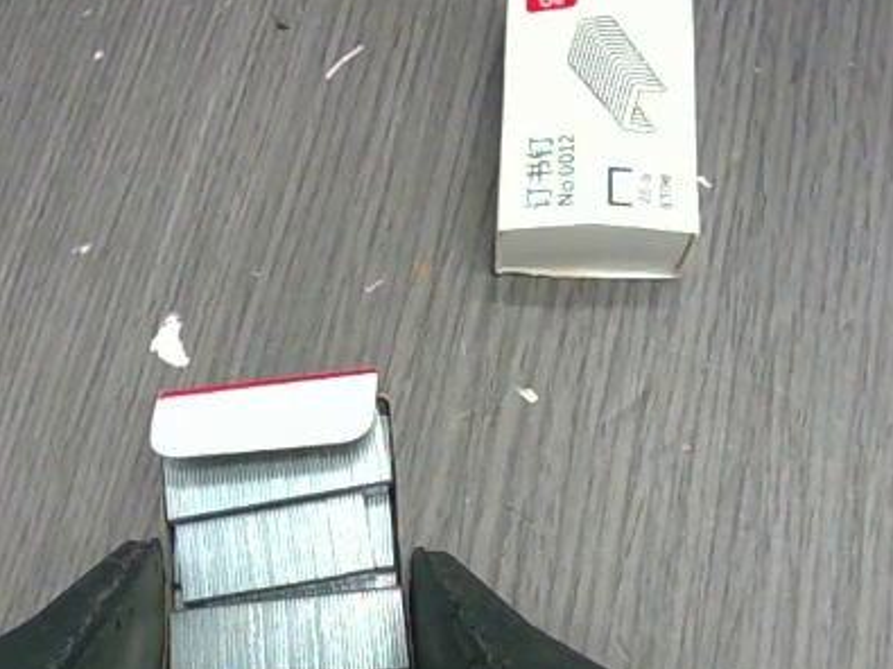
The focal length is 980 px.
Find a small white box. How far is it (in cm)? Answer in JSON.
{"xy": [600, 209], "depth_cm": 15.0}
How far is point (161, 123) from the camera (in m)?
0.190
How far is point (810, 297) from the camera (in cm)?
15.8
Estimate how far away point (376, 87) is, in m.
0.185
